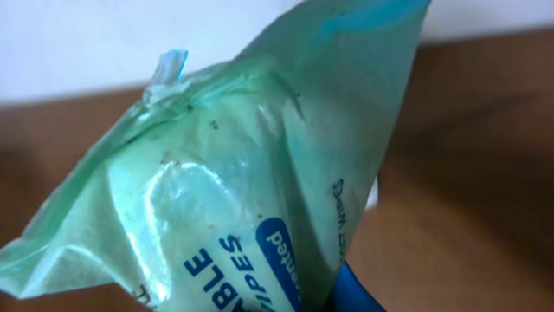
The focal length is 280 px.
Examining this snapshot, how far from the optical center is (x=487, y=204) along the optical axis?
0.228 m

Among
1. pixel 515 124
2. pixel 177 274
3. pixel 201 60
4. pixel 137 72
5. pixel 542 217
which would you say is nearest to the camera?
pixel 177 274

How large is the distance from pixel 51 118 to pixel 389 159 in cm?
48.1

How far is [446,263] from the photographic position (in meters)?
0.223

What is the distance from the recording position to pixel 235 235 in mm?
60

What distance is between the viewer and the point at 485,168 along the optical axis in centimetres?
23.7

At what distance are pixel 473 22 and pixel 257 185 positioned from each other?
30.5 centimetres

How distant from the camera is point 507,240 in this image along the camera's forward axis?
0.216m

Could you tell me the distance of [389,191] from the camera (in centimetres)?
25.2

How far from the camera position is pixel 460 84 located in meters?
0.265

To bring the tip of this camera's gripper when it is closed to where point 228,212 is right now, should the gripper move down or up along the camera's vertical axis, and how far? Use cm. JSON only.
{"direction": "up", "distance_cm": 2.2}

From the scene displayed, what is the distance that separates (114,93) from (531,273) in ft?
1.613

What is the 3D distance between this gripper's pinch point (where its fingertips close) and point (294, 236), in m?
0.033

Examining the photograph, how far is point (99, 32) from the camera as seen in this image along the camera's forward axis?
0.322 metres

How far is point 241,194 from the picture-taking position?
61 millimetres

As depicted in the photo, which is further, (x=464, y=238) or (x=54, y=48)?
(x=54, y=48)

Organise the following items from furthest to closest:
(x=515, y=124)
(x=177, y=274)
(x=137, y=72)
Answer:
(x=137, y=72) > (x=515, y=124) > (x=177, y=274)

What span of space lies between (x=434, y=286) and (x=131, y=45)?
39.3cm

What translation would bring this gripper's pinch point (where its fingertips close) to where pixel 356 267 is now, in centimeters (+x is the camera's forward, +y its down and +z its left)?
(14.6, 6.2, -7.1)

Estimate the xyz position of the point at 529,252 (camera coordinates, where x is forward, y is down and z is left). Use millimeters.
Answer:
(210, 74, -192)

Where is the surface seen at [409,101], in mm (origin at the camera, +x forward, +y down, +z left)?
(274, -52, -132)

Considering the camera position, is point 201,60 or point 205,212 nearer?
point 205,212

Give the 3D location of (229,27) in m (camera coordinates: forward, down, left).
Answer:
(0.298, -0.136, 0.048)

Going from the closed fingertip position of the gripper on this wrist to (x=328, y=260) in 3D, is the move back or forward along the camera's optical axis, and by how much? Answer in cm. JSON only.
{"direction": "back", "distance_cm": 2.6}

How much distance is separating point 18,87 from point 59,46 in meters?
0.141

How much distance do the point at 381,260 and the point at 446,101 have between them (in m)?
0.159
